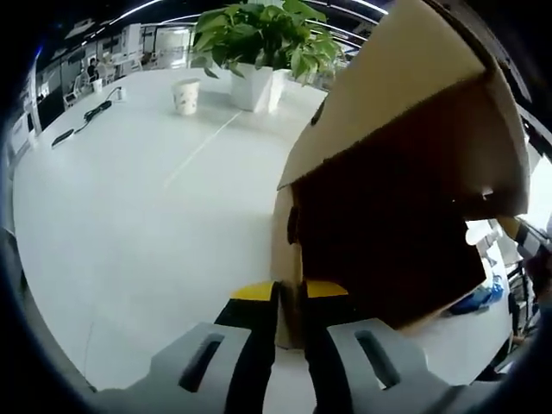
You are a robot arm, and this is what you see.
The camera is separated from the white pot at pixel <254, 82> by 35.9 centimetres.
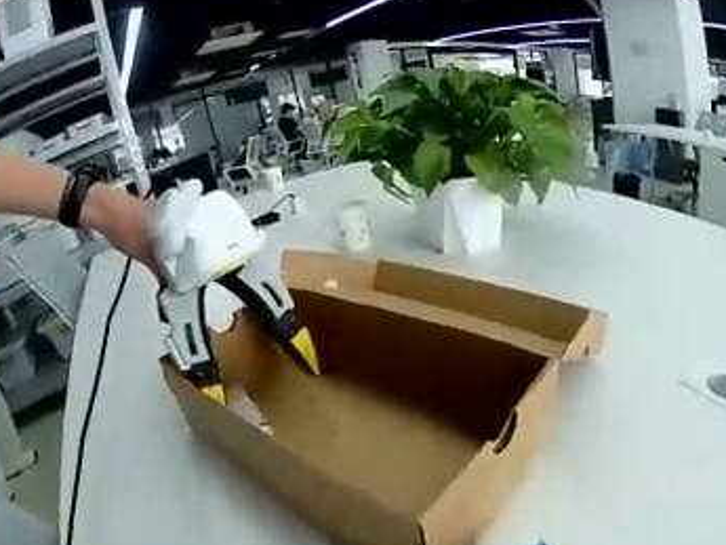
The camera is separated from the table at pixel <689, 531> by 20.2 centimetres.
